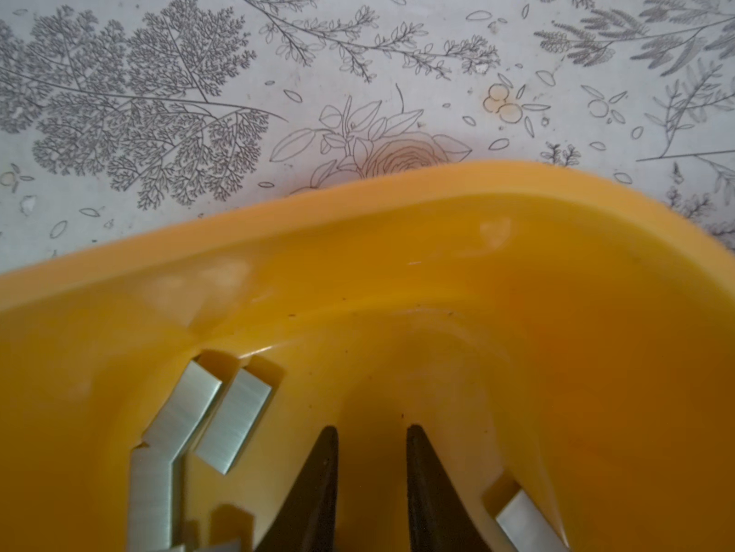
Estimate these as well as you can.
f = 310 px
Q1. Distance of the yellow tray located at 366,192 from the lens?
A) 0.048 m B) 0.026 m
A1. A)

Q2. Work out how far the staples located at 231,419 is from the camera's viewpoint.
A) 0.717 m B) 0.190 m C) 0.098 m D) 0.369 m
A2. C)

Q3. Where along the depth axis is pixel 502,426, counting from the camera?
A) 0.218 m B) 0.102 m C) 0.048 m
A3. B)

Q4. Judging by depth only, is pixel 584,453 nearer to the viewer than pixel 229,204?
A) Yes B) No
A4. A)

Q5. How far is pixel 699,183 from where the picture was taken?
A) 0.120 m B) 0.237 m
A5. A)

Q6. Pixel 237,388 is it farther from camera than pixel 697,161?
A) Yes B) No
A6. B)

